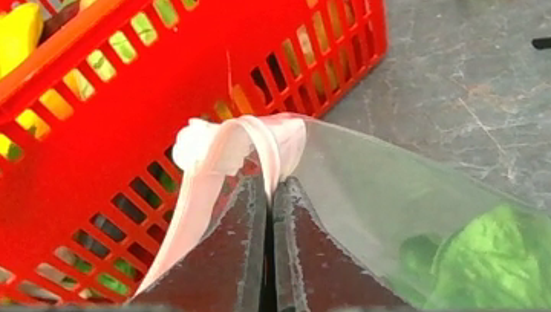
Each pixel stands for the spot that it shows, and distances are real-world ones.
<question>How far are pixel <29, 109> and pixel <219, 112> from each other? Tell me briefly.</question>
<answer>It comes to 135 millimeters.</answer>
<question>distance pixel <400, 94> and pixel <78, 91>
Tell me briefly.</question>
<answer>I'd say 258 millimeters.</answer>
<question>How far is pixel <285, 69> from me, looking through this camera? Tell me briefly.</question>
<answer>Estimated at 462 millimeters.</answer>
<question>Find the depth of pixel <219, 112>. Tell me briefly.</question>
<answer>Roughly 442 millimeters from the viewpoint.</answer>
